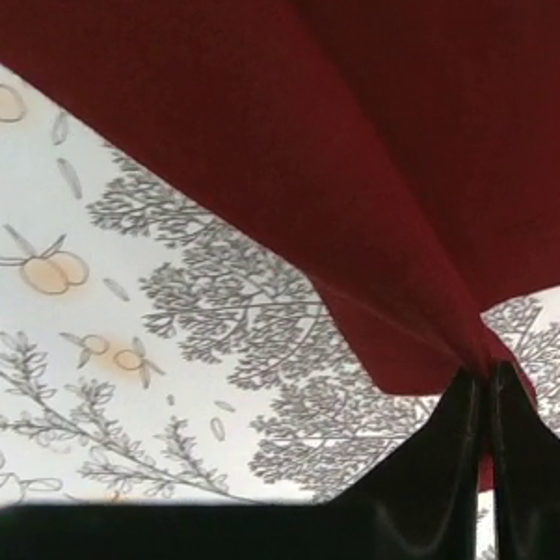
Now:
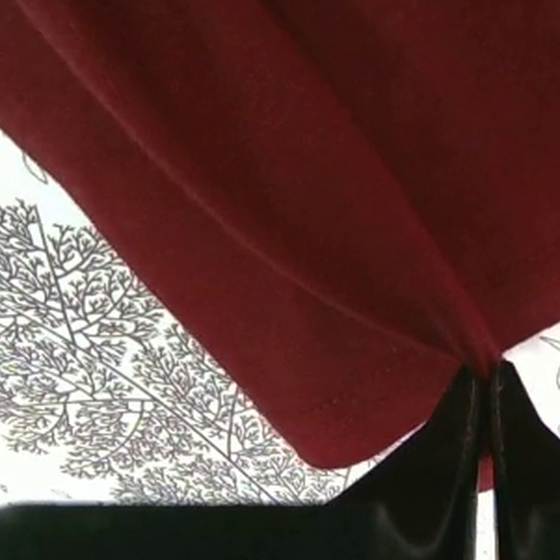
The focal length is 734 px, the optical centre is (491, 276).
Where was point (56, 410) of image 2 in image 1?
[237, 314]
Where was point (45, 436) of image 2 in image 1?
[221, 343]
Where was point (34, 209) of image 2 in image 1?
hidden
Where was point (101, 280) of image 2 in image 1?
hidden
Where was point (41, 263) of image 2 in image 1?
hidden
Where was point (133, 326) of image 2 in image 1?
hidden
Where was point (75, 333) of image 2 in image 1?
hidden
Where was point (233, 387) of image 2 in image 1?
hidden
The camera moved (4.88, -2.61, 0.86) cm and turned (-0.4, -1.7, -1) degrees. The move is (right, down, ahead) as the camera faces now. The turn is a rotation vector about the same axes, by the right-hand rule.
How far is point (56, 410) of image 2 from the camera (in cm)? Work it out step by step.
In image 1: (237, 314)
Lens distortion: too large to triangulate
Depth ≈ 18.1 cm
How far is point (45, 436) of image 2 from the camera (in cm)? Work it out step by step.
In image 1: (221, 343)
Lens distortion: too large to triangulate
Depth ≈ 18.6 cm
